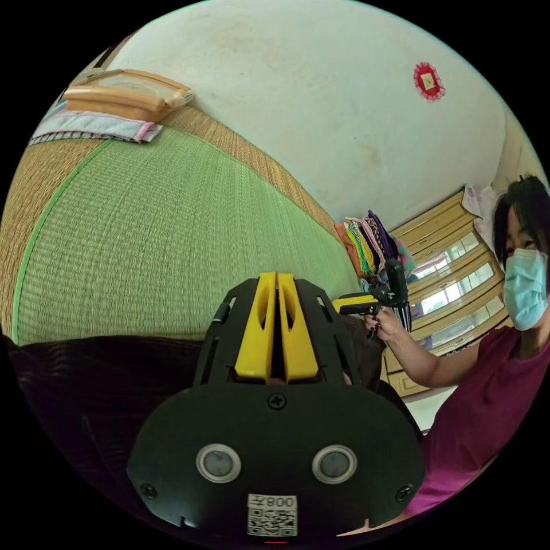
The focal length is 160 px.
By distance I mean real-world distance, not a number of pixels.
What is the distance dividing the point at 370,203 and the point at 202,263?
2.376 m

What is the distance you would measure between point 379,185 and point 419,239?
167.5 cm

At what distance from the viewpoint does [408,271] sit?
1891mm

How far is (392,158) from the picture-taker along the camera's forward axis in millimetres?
1202

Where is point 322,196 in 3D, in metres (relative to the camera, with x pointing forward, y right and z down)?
(1.657, 0.525, -0.962)

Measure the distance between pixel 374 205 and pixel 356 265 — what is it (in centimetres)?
105.7

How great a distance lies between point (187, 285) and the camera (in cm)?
30.7

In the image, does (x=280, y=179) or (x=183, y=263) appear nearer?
(x=183, y=263)

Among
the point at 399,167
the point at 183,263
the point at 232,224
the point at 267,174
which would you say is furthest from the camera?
the point at 399,167

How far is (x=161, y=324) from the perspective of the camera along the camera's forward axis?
237 mm

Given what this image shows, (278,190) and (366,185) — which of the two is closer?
(278,190)

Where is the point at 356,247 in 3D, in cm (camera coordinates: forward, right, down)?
(174.7, 93.4, -38.4)

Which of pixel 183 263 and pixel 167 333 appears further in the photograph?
pixel 183 263

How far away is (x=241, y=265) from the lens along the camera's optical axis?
1.492ft

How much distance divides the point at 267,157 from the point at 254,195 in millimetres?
702

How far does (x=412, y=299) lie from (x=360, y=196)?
2226 mm

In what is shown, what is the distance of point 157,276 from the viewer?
264mm

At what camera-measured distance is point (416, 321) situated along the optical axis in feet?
7.530

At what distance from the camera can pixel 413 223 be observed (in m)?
2.417

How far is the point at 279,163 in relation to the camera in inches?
46.99

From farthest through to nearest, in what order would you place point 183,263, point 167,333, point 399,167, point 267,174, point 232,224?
1. point 399,167
2. point 267,174
3. point 232,224
4. point 183,263
5. point 167,333

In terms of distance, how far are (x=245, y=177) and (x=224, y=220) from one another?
0.361 metres

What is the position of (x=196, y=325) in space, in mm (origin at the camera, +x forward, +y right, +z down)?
(290, -159, 90)
